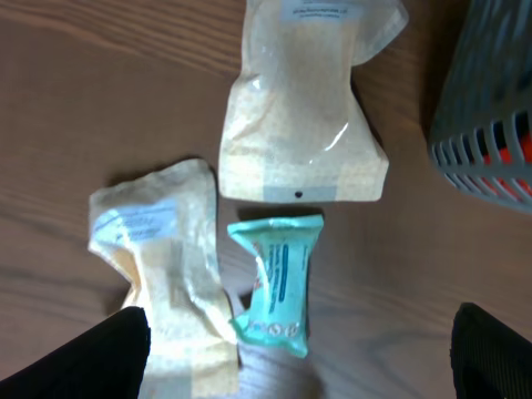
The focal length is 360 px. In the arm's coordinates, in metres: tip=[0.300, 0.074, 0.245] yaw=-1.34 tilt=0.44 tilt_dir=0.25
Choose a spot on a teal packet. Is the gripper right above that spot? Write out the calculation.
Teal packet: at (278, 238)
Where the gripper would land: (281, 235)
Offset right in the image ≈ -0.003 m
Offset up in the image ≈ -0.002 m
Image right, in the arm's axes = (cos(yaw), sin(yaw)) = (cos(-1.34), sin(-1.34)) = (0.229, -0.973)
Image up, in the arm's axes = (-sin(yaw), cos(yaw)) = (0.973, 0.229)
Move = offset right * image right + offset up * image up = -0.003 * (0.229, -0.973) + (-0.002) * (0.973, 0.229) = (-0.003, 0.002) m
Target = tip + move = (0.300, 0.074) + (-0.003, 0.002) = (0.297, 0.076) m
Length of the move = sqrt((-0.003)^2 + 0.002^2) = 0.004 m
Lined up (within 0.02 m)? 0.004 < 0.02, so yes
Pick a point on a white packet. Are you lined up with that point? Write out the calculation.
White packet: at (303, 155)
Where the gripper would land: (281, 235)
Offset right in the image ≈ 0.019 m
Offset up in the image ≈ 0.071 m
Image right, in the arm's axes = (cos(yaw), sin(yaw)) = (cos(-1.34), sin(-1.34)) = (0.229, -0.973)
Image up, in the arm's axes = (-sin(yaw), cos(yaw)) = (0.973, 0.229)
Move = offset right * image right + offset up * image up = 0.019 * (0.229, -0.973) + 0.071 * (0.973, 0.229) = (0.073, -0.002) m
Target = tip + move = (0.300, 0.074) + (0.073, -0.002) = (0.373, 0.072) m
Length of the move = sqrt(0.073^2 + (-0.002)^2) = 0.073 m
Lined up (within 0.02 m)? 0.073 >= 0.02, so no
